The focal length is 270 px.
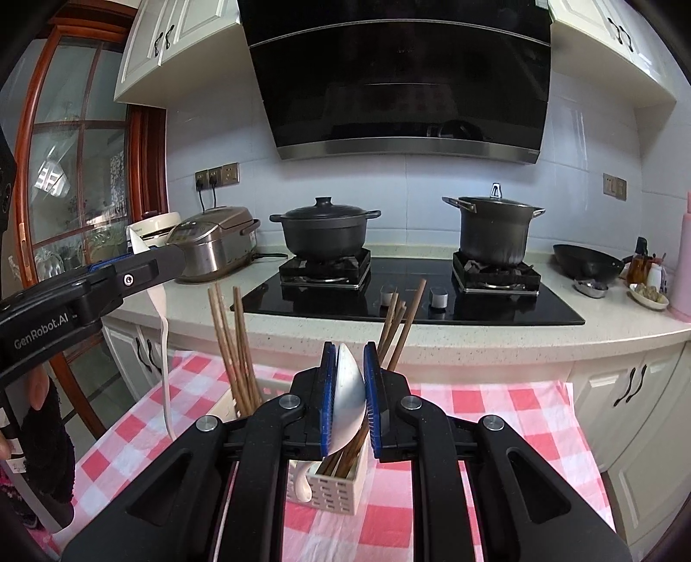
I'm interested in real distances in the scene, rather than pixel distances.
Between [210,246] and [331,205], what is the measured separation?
39.1 centimetres

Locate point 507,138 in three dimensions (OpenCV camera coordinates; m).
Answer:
(0.509, -0.469, 0.640)

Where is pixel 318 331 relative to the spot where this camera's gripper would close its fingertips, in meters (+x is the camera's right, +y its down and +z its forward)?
(-0.054, 0.046, 0.345)

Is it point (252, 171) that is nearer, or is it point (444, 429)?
point (444, 429)

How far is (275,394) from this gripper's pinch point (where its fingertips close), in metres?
0.18

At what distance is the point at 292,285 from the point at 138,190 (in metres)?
1.08

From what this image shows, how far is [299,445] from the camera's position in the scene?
0.198ft

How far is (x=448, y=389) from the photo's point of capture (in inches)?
16.99

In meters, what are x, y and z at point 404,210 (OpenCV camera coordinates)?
(0.205, -0.272, 0.922)

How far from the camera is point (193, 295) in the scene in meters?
0.67

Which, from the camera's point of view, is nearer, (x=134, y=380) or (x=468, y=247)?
(x=468, y=247)

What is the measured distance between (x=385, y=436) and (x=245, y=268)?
90.5cm

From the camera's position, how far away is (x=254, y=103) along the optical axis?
873 mm

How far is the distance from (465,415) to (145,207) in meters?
1.55

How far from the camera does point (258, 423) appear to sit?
0.07m

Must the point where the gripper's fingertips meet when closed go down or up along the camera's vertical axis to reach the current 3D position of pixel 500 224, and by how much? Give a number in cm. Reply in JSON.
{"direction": "up", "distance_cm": 17.8}

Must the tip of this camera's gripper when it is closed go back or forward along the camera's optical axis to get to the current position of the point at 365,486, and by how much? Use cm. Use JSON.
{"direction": "forward", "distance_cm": 13.7}

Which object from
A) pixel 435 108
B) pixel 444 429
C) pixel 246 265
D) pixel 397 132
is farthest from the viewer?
pixel 246 265

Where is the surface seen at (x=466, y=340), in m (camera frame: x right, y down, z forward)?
(0.201, 0.092, 0.413)

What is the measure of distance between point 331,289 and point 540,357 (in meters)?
0.49

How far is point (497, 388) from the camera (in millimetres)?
411

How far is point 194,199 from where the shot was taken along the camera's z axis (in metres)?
1.08

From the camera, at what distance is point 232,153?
3.181ft

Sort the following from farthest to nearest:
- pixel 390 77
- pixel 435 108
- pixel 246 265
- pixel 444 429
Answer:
pixel 246 265, pixel 435 108, pixel 390 77, pixel 444 429

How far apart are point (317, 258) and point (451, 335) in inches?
15.08

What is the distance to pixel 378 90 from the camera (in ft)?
2.04
